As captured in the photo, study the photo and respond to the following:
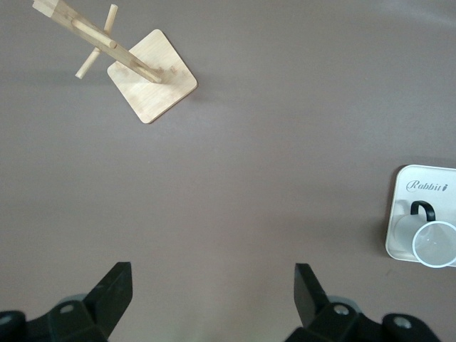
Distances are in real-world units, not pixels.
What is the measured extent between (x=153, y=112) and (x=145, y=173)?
14.8cm

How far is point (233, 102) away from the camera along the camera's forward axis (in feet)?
2.10

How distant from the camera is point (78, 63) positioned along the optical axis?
0.66 m

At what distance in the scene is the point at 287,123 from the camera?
0.63 m

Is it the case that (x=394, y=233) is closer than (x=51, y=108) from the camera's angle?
Yes

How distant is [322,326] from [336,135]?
0.59 meters

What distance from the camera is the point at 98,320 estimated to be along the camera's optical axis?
4.56 inches

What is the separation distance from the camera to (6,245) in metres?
0.72

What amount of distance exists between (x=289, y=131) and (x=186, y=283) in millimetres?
447

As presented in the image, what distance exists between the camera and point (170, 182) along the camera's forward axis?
26.31 inches

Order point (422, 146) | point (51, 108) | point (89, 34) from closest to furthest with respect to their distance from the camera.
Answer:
point (89, 34)
point (422, 146)
point (51, 108)

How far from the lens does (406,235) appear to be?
587 mm

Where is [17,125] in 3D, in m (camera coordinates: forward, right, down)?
(0.687, -0.532, -0.123)

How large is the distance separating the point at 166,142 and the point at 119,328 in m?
0.50

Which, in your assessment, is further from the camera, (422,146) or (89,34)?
(422,146)

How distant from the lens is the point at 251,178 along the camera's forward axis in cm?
65.1

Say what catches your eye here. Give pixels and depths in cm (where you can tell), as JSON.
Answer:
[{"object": "rack", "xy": [151, 83]}, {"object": "tray", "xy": [419, 188], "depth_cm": 62.0}]

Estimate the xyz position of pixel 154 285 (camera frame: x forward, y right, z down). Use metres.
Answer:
(0.697, -0.191, 0.282)
